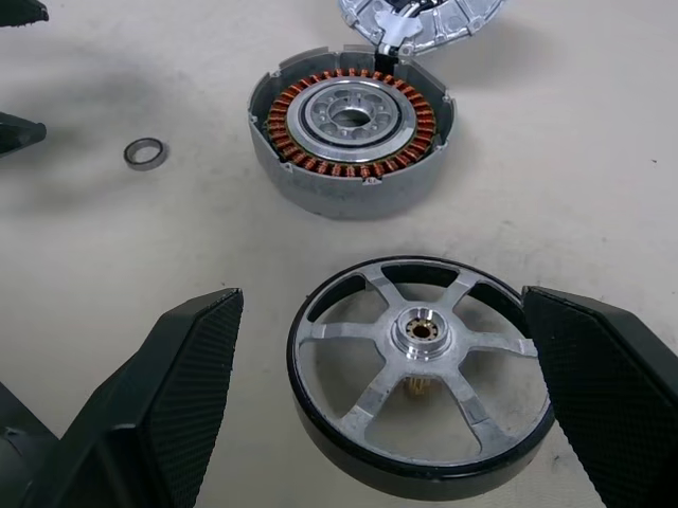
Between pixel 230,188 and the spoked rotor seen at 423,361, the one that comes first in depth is the spoked rotor seen at 423,361.
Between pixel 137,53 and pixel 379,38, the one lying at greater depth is pixel 137,53.
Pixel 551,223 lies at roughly 19 cm from the camera.
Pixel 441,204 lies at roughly 20 cm from the camera.
